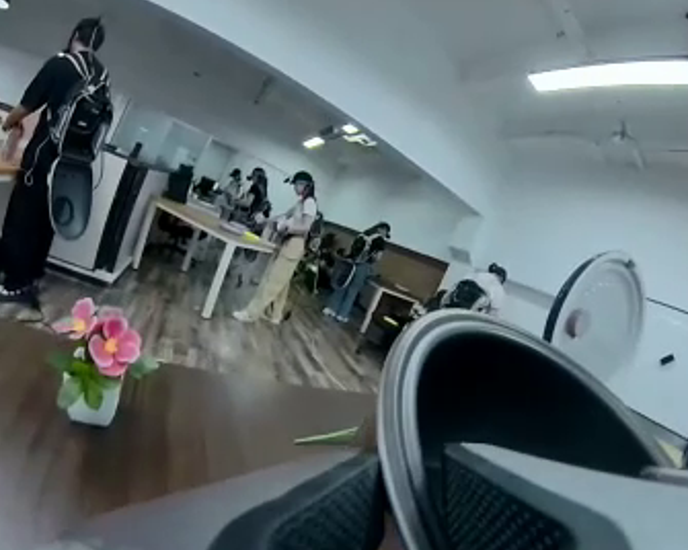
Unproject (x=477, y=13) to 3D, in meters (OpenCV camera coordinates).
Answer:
(1.051, -2.336, 2.113)

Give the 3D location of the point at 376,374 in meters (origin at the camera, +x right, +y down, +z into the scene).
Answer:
(0.296, 0.950, 2.850)

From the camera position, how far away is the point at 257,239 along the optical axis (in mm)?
2985

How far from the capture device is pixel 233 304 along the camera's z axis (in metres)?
3.168

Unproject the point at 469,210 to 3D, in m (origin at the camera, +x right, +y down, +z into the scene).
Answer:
(1.528, -0.823, 3.593)

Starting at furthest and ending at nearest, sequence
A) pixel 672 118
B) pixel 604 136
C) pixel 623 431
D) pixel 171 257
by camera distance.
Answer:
pixel 171 257
pixel 604 136
pixel 672 118
pixel 623 431

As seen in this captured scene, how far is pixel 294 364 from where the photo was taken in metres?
2.439

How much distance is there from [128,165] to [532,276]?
12.228 ft

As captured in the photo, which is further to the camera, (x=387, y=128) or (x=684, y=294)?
(x=387, y=128)

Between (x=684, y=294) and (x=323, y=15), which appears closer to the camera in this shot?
(x=684, y=294)

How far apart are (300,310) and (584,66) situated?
12.169ft

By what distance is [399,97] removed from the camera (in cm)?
274.1

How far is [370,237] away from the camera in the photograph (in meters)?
4.300

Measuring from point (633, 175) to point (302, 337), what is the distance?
3643 millimetres

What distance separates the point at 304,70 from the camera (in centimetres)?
238.6

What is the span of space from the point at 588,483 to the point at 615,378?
537 mm

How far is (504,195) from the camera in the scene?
3.414 m

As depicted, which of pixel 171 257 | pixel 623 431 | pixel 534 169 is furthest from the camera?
pixel 171 257

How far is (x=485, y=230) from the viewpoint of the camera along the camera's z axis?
11.352 ft

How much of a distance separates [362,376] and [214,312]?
1440 millimetres

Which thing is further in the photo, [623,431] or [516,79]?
[516,79]

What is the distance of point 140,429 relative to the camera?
0.350 metres

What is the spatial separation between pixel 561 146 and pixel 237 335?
3.705m
